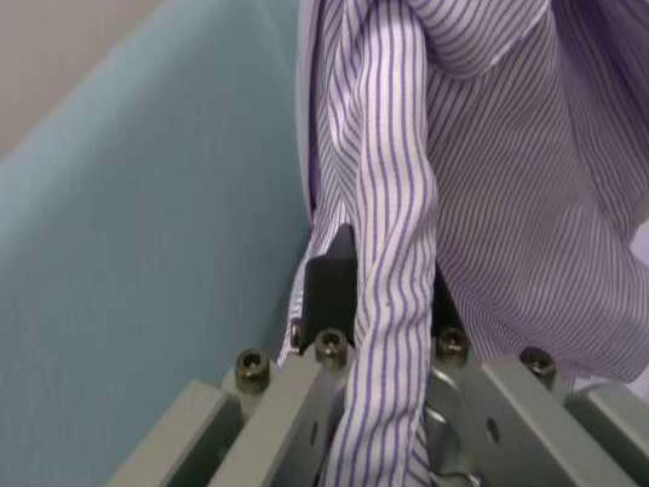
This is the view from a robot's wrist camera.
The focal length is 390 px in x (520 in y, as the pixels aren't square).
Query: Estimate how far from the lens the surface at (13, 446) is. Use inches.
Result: Approximately 13.9 in.
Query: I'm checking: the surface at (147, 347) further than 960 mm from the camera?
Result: no
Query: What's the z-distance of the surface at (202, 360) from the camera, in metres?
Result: The surface at (202, 360) sits about 0.550 m away.
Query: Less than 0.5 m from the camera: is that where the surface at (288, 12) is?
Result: no
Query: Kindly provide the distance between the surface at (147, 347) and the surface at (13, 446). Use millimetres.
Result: 146 mm
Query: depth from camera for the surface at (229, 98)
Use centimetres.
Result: It's roughly 60.9 cm from the lens.
